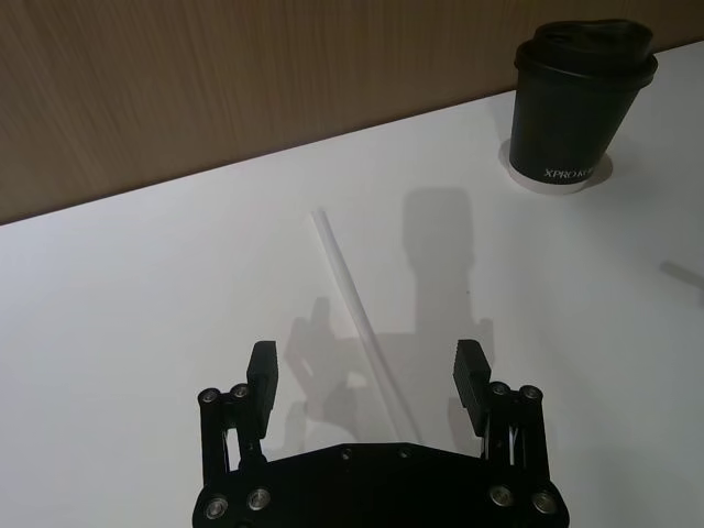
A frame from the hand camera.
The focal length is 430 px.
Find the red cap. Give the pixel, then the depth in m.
Not in the image.
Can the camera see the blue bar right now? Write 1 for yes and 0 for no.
0
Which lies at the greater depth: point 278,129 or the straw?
point 278,129
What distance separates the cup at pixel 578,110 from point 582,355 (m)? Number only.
0.158
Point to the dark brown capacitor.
Not in the image.
